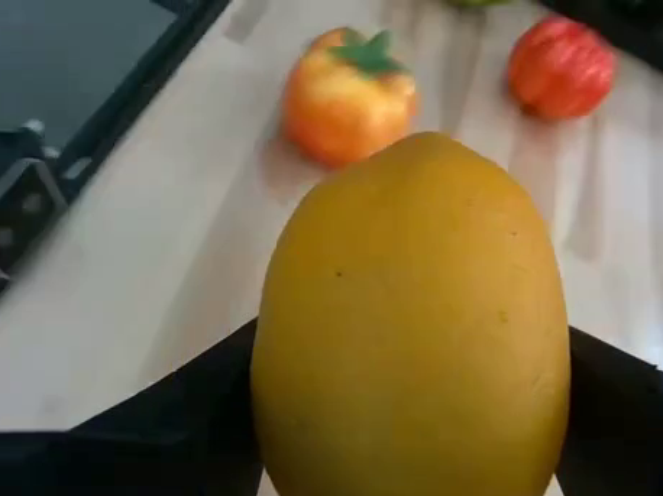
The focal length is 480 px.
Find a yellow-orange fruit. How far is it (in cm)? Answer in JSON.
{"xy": [410, 326], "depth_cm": 6.6}
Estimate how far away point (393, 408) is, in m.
0.07
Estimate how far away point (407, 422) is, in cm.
6.5
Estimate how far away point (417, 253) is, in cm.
6.9
